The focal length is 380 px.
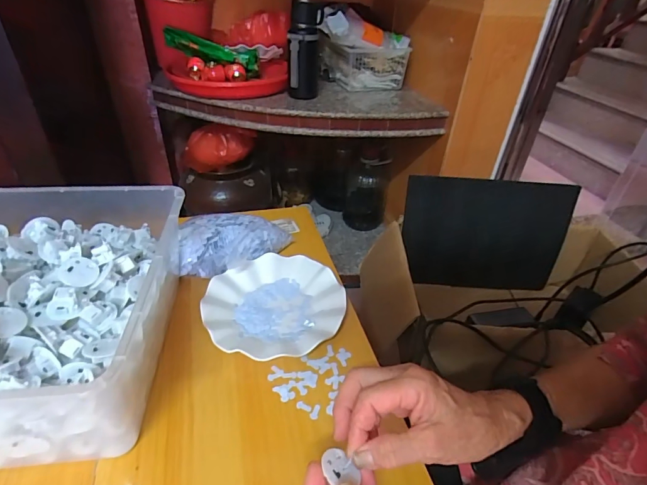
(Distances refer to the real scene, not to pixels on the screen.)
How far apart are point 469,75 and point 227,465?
920 mm

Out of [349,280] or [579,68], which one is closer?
[349,280]

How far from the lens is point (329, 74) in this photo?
1.17 meters

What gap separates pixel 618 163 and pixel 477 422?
2.02m

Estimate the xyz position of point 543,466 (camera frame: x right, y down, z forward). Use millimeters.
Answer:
(202, 205, 349)

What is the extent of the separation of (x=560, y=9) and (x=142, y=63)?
1.07 metres

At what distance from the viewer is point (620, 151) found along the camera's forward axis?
5.848 feet

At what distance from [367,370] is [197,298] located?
330mm

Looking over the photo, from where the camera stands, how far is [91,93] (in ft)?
3.39

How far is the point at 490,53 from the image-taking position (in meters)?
0.88

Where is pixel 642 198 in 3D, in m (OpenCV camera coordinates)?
(1.467, -0.201, 1.748)

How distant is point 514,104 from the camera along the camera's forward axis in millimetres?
1014

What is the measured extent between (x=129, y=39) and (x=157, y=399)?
1012mm

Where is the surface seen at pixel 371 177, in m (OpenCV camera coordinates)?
(0.170, -0.231, 1.351)

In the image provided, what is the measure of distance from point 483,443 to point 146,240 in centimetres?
41.9

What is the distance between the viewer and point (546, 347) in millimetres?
560

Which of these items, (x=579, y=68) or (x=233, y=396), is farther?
(x=579, y=68)

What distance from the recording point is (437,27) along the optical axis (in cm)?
102.6

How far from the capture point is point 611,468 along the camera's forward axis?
28.3 centimetres

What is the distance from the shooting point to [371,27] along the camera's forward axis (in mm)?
1029

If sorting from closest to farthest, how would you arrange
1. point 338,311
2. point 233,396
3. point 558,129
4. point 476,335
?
point 233,396 → point 338,311 → point 476,335 → point 558,129

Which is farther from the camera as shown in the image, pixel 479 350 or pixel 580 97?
pixel 580 97

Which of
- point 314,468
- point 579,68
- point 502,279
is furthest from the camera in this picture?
point 579,68
